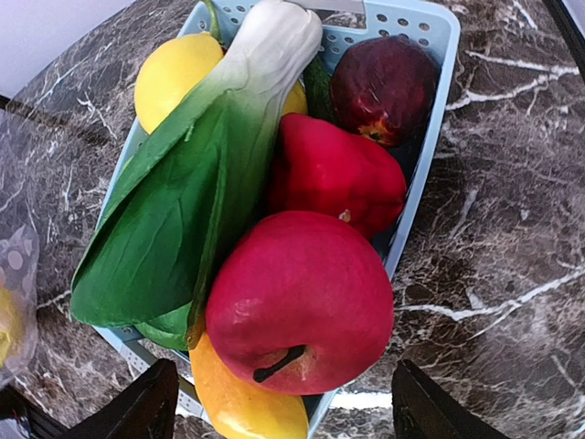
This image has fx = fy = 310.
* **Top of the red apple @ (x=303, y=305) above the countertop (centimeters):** 15
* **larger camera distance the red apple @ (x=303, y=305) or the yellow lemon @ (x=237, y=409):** yellow lemon
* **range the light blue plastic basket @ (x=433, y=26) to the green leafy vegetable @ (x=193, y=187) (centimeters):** 17
